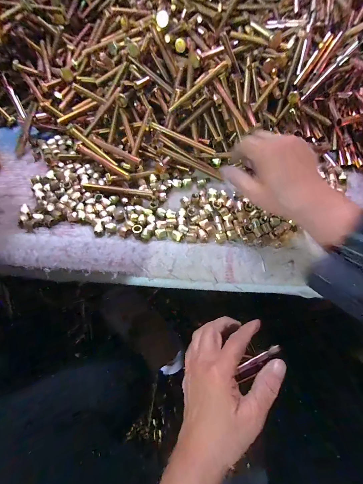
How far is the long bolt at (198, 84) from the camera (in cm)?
33.8
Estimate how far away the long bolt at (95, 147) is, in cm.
35.3
